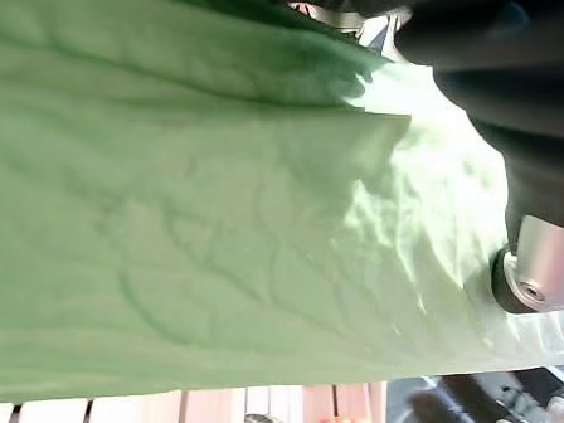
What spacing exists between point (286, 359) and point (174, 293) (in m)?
0.03

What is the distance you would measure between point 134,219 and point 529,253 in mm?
94

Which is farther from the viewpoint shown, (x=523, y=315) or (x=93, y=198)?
(x=523, y=315)

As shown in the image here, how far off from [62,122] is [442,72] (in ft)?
0.23

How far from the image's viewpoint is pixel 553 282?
0.10 m

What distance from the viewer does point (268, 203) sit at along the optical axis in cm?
9.1

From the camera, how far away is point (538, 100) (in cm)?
6.0

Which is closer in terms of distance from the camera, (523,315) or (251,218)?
(251,218)

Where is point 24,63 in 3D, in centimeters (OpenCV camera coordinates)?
(-4.5, -2.6, 7.1)

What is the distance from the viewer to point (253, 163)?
0.282ft

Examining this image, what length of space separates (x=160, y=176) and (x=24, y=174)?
24mm

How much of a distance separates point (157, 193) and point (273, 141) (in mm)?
27

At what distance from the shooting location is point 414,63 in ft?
0.24

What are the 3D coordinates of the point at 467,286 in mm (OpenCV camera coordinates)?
(54, 22, 112)

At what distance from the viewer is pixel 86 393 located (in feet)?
0.30

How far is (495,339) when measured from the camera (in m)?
0.12

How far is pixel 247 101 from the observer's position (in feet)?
0.28

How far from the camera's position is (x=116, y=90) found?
76 millimetres

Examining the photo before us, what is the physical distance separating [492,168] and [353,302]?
0.06 m

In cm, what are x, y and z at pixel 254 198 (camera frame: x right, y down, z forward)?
(-0.6, -0.3, 8.9)
